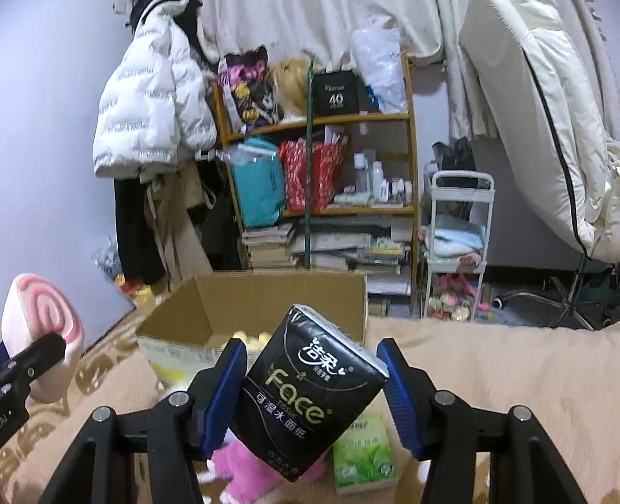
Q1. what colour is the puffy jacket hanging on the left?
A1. white

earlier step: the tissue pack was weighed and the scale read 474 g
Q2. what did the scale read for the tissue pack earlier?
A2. the scale read 474 g.

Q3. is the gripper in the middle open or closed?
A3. closed around a tissue pack

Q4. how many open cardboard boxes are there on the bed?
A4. there's one open cardboard box.

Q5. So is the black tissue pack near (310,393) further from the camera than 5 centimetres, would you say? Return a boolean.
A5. true

